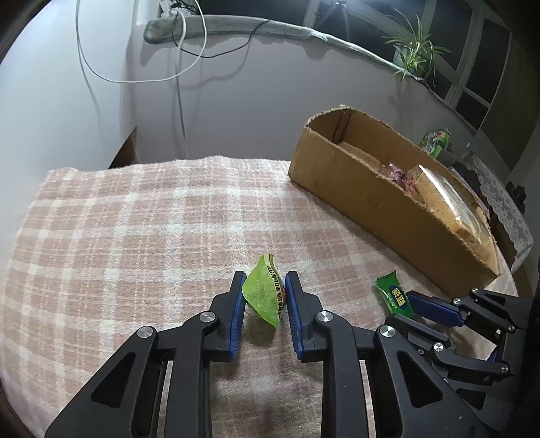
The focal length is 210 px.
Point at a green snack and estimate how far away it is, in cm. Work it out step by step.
Pixel: (263, 291)
Edge pixels: (245, 299), (282, 287)
Apparent size = √((282 − 245)² + (299 − 287)²) = 39 px
Real size ≈ 1.9 cm
Distance from the camera = focal length × real size / apparent size = 210 × 1.9 / 39 = 10.2 cm
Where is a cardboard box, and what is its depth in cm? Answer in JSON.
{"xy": [327, 166], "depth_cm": 16.6}
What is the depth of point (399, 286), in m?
0.134
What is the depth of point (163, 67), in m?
0.373
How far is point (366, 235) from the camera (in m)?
0.182
